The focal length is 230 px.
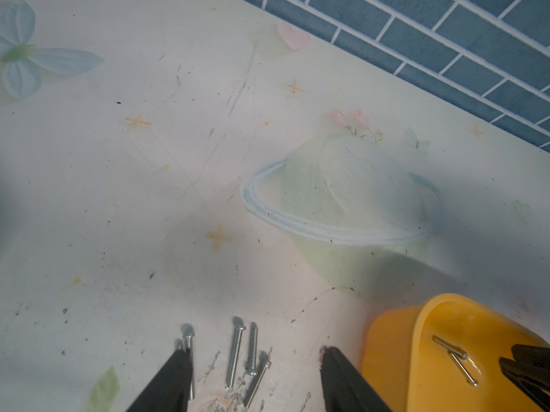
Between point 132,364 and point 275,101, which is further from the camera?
point 275,101

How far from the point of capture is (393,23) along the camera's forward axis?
0.370 m

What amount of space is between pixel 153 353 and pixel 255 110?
0.827 feet

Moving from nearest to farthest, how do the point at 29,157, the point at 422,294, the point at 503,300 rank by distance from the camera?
1. the point at 29,157
2. the point at 422,294
3. the point at 503,300

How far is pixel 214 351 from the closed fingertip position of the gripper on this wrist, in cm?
10.6

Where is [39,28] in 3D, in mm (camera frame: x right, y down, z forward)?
(-239, -169, 225)

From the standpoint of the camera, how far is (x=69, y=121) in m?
0.201

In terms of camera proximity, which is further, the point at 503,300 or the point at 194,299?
the point at 503,300

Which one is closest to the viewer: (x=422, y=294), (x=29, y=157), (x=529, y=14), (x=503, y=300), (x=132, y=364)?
(x=132, y=364)

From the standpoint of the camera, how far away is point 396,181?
318 mm

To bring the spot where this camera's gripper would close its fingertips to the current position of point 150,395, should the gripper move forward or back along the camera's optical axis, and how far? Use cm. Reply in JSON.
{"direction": "back", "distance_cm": 3.0}

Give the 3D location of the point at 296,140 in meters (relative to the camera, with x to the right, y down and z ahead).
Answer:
(0.025, -0.072, 0.286)

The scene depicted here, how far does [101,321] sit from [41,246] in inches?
2.81

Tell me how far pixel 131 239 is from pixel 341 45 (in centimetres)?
41.9

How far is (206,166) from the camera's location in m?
0.231

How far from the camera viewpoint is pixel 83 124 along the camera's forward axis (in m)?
0.204

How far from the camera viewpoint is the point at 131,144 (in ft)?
0.700

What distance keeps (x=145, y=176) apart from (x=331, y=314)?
0.697ft

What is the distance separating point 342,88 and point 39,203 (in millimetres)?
371

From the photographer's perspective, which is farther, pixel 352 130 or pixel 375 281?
pixel 352 130

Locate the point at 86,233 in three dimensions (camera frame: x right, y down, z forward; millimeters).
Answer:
(-152, 21, 173)

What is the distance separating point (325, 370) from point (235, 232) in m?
0.146

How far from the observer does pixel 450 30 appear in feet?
1.218

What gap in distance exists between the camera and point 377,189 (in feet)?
0.987

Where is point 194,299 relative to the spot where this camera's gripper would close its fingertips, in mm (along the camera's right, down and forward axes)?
(-59, 17, 92)

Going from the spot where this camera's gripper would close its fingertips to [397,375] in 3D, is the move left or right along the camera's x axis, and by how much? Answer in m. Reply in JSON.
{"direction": "right", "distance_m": 0.095}

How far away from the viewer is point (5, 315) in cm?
13.8
